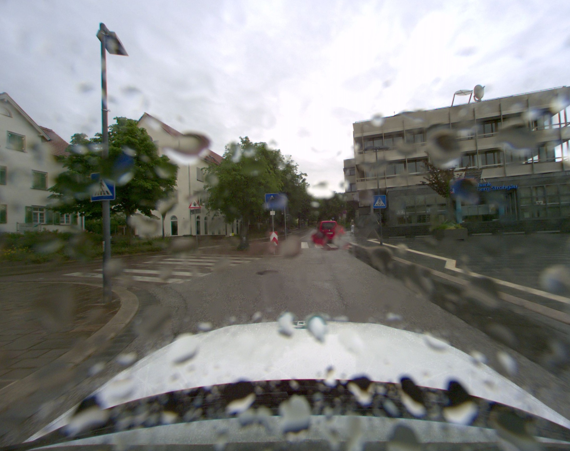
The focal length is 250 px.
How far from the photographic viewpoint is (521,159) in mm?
31517

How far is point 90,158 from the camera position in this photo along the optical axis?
5547 mm

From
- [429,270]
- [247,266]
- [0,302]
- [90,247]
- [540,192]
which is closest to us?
[0,302]

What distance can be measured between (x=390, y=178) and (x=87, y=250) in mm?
29858

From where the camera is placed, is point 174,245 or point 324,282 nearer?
point 324,282

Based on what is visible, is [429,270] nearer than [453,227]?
Yes

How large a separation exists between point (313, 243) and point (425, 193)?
46.8ft

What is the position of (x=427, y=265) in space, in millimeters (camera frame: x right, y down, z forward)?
(4923, 1368, 8467)

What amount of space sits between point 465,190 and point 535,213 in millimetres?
6130

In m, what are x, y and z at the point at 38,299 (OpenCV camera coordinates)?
(-5.58, 1.66, 6.16)

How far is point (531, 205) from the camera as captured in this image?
2252 centimetres

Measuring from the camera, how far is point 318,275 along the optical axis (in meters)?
7.78

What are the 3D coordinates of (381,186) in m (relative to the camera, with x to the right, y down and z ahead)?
(12.11, -4.71, 30.99)

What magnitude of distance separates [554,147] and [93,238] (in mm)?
45598

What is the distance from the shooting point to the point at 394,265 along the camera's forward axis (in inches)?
353

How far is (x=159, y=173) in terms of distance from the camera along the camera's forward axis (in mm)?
19216

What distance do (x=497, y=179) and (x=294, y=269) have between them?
30008mm

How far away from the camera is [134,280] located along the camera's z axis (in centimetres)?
843

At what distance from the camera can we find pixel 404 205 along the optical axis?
86.6ft

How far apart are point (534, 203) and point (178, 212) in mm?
36770

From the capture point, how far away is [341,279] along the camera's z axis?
279 inches

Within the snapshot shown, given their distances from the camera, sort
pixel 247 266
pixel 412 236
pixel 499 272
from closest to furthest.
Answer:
pixel 499 272 < pixel 247 266 < pixel 412 236

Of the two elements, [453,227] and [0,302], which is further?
[453,227]
